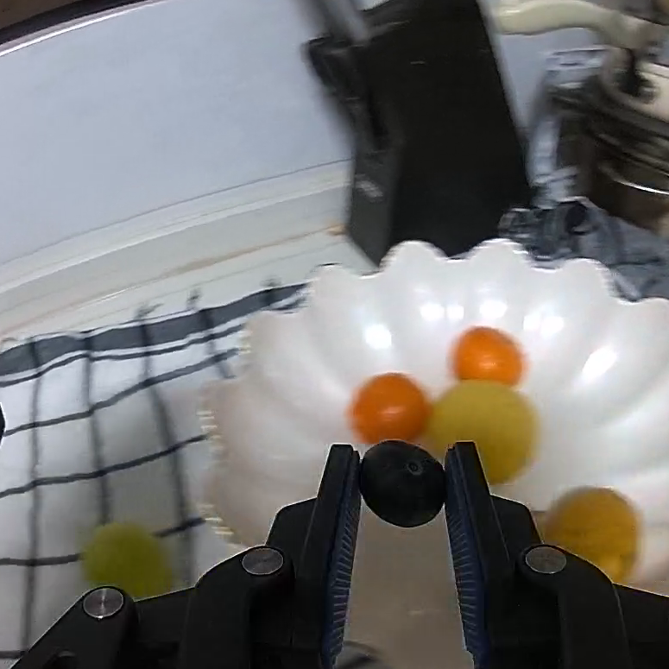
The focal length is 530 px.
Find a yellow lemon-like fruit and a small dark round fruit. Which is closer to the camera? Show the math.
Yellow lemon-like fruit: at (481, 413), depth ≈ 26.5 cm
Small dark round fruit: at (400, 479), depth ≈ 11.7 cm
Comparison: 11.7 < 26.5
Closer: small dark round fruit
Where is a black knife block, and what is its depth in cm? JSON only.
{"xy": [438, 148], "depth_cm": 40.0}
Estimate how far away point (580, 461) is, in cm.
29.8
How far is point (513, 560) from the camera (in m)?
0.08
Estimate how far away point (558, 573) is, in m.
0.07
